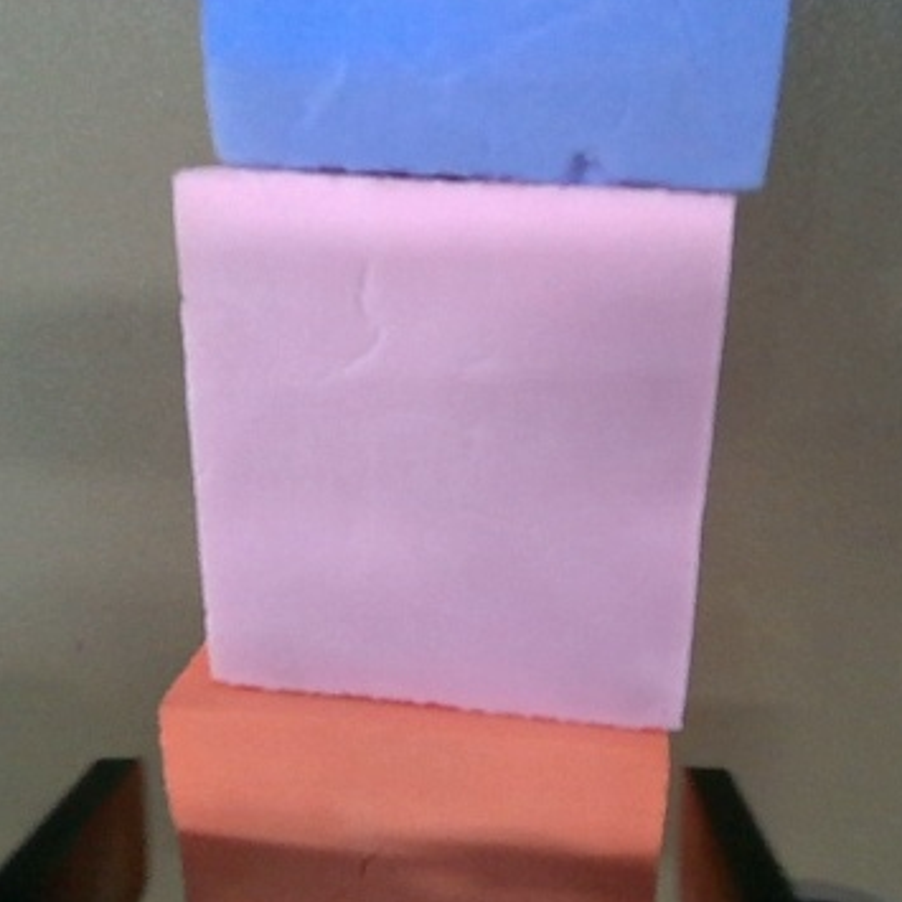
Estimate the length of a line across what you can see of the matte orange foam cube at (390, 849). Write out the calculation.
True span ≈ 6.5 cm
Endpoints: (181, 849), (661, 849)
Span in the image = 661 − 181 = 480 px
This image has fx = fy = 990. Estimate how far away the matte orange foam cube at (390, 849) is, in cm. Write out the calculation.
Depth = focal length × true span ÷ span in the image = 990 × 6.5 ÷ 480 = 13.4 cm
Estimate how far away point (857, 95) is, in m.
0.14
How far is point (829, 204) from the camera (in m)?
0.15
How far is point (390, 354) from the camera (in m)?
0.11
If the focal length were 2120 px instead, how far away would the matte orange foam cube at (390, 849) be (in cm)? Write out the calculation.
Depth = focal length × true span ÷ span in the image = 2120 × 6.5 ÷ 480 = 28.7 cm
